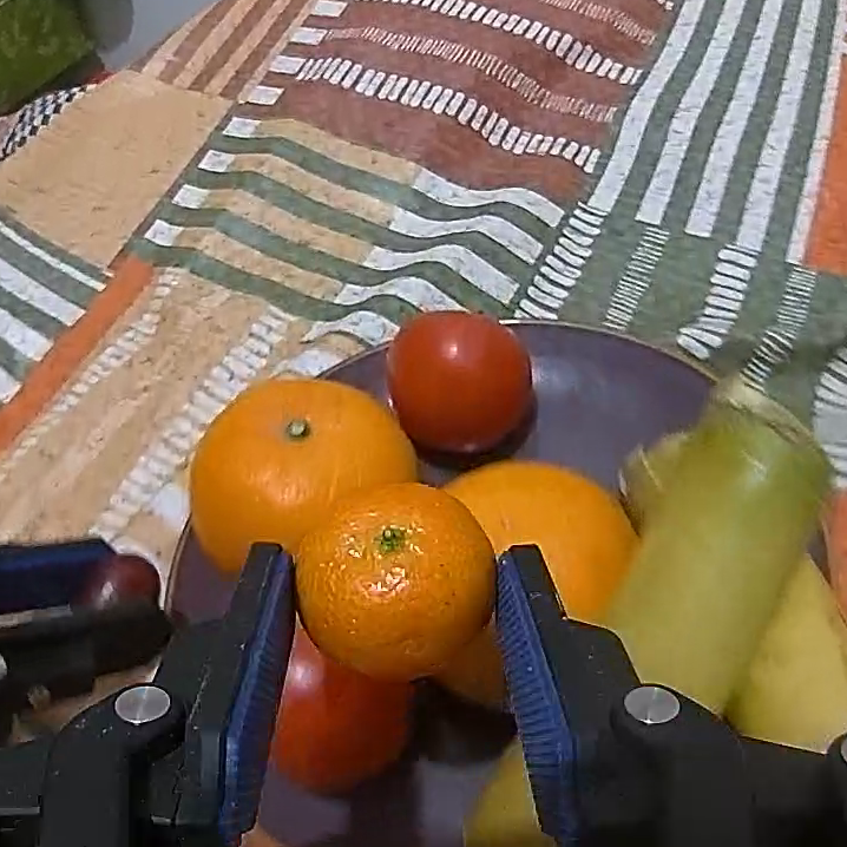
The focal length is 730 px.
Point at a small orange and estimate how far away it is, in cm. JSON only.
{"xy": [395, 580], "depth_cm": 11.2}
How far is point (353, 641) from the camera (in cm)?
11.3
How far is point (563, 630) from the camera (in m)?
0.093
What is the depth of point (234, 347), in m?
0.298
